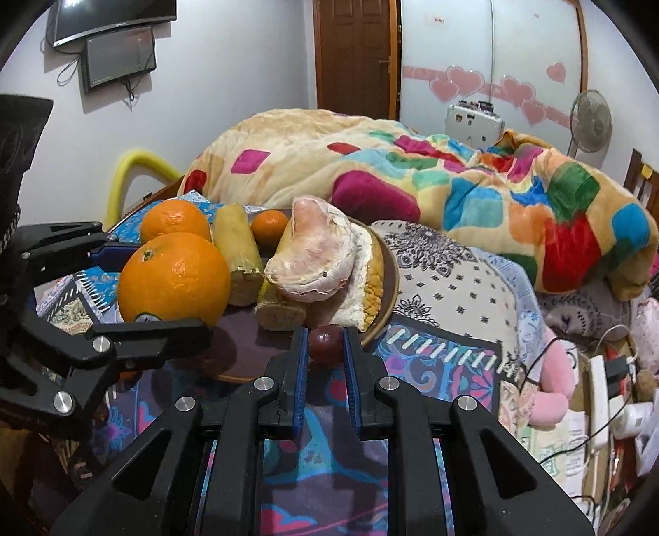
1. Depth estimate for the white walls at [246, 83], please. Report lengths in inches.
About 58.0 inches
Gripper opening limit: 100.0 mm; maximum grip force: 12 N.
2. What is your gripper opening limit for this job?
100.0 mm
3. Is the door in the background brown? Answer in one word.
Yes
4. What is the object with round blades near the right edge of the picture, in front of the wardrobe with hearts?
A fan
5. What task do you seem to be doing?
Picking up a small round fruit
